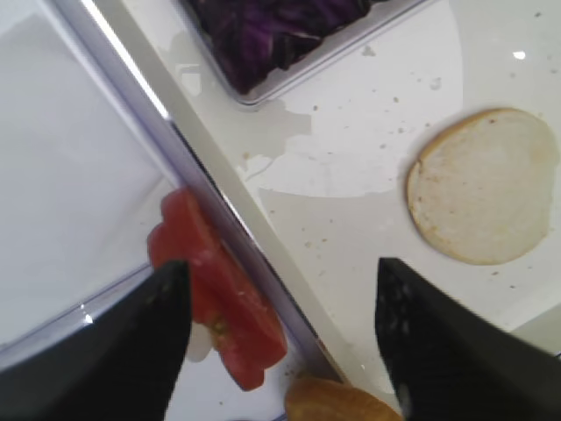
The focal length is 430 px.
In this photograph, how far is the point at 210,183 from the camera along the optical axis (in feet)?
0.71

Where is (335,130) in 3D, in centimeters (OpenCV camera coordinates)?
(2.8, -3.2, 22.7)

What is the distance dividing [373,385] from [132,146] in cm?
21.2

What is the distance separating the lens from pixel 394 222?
24.9 centimetres

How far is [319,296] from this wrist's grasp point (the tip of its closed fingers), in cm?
14.3

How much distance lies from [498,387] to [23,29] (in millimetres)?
223

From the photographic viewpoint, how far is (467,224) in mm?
245

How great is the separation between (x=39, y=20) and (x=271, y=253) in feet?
0.52

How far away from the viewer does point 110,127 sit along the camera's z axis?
213mm

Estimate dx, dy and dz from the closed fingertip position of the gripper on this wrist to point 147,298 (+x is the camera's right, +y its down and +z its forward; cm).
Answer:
(-3.0, -0.5, -2.8)

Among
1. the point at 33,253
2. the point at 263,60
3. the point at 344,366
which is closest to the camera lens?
the point at 263,60

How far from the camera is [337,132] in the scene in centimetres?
22.8

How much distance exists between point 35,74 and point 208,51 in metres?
0.08

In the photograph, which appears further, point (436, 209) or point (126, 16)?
point (436, 209)

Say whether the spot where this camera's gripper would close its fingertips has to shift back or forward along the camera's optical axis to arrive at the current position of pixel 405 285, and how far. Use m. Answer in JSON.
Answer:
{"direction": "back", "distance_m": 0.023}

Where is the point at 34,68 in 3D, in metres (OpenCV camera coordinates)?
(-0.114, -0.056, 0.201)

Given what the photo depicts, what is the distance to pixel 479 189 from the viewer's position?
24.4 cm

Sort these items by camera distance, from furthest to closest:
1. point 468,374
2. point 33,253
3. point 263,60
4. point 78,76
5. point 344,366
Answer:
point 344,366 → point 33,253 → point 78,76 → point 263,60 → point 468,374

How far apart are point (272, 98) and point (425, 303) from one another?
15.0 cm

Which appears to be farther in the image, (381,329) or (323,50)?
(323,50)

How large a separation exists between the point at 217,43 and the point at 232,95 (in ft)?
0.15

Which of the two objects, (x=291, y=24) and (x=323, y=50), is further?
(x=323, y=50)

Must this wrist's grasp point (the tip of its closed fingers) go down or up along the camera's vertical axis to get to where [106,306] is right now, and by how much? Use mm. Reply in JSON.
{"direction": "down", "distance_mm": 37}

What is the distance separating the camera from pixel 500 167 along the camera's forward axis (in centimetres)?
24.2

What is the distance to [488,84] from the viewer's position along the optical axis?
23.2 centimetres

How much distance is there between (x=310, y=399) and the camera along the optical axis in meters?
0.23

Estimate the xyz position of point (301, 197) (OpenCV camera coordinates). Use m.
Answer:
(0.011, 0.004, 0.237)
